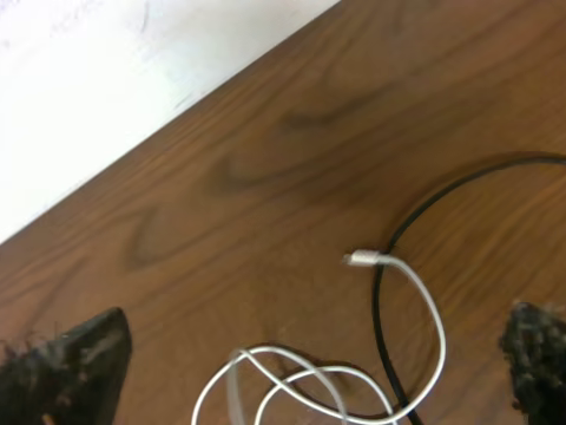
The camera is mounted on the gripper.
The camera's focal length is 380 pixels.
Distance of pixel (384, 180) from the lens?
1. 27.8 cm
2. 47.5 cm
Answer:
1
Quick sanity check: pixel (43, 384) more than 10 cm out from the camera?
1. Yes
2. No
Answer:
2
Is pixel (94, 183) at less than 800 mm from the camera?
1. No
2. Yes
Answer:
2
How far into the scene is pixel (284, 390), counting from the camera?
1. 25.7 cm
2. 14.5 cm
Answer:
1
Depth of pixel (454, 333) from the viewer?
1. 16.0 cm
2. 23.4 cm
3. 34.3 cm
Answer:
2
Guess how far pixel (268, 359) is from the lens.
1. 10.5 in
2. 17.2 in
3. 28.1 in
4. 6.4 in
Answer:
1
